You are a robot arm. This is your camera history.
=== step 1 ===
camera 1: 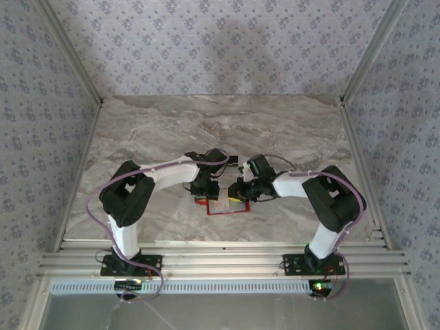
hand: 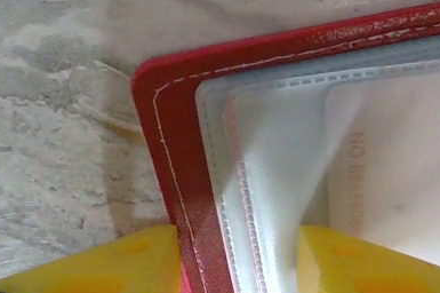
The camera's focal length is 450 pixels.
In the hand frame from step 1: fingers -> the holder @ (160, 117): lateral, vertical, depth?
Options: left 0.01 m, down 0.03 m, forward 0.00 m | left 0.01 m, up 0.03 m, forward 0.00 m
left 0.01 m, up 0.03 m, forward 0.00 m
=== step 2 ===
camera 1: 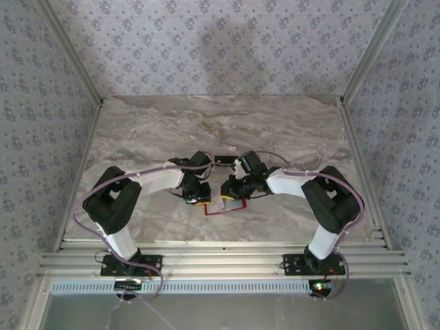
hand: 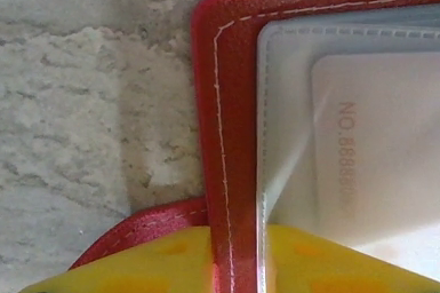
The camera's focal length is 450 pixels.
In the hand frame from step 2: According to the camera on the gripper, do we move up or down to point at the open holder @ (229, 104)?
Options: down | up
up
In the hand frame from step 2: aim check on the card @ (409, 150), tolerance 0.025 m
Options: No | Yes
No
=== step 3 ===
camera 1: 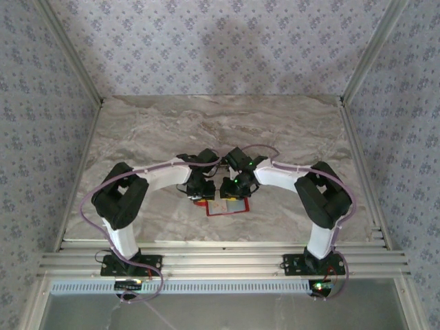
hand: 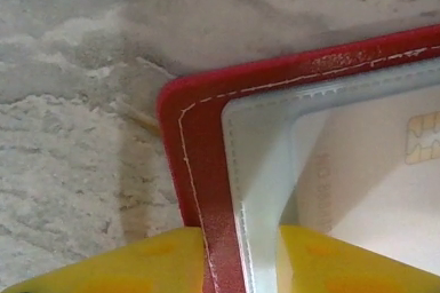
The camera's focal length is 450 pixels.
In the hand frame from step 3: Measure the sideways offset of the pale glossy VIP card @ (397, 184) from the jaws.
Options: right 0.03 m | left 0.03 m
right 0.03 m
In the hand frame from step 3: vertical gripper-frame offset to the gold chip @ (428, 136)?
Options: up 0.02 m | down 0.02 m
up 0.02 m
